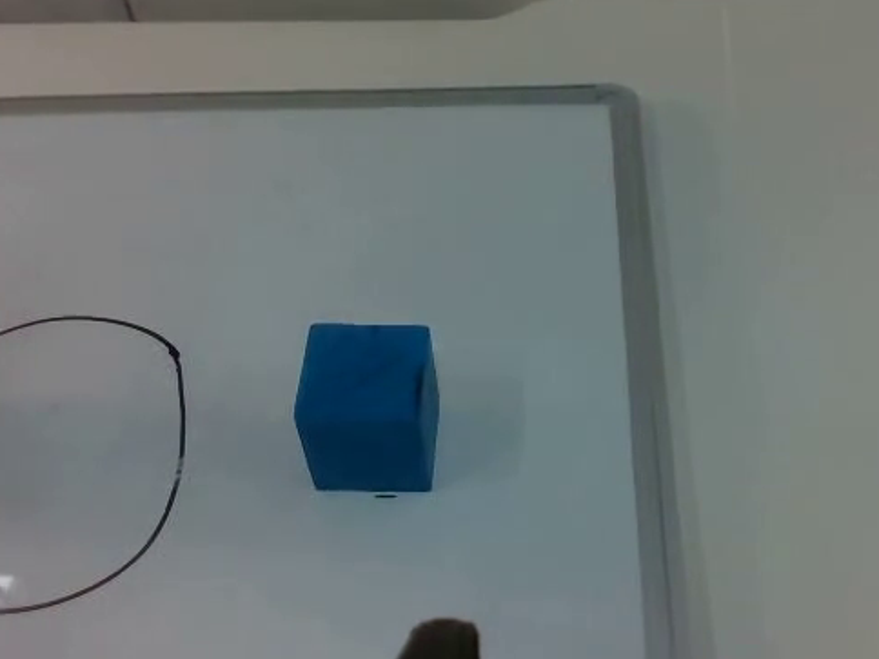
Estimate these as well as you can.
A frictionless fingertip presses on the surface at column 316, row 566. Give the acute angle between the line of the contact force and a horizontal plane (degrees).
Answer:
90
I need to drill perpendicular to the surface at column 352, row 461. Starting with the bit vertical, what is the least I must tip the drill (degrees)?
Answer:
88
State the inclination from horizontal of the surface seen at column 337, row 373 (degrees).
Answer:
2
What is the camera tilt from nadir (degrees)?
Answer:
44
